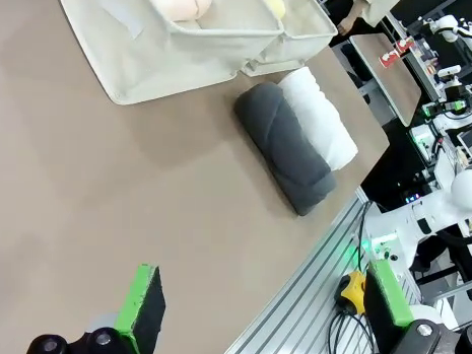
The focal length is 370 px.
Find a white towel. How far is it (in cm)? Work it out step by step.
Position in the image: (321, 117)
Endpoints: (288, 74), (347, 162)
Apparent size = sqrt((347 - 288)**2 + (162 - 74)**2) = 106 px
Real size ~ 20.5 cm
Distance from the camera = focal length * real size / apparent size = 370 * 20.5 / 106 = 71.6 cm
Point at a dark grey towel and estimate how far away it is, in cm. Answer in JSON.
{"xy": [287, 147], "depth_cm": 56.5}
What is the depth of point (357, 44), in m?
1.911
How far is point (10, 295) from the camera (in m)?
0.254
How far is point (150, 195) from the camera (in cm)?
41.5
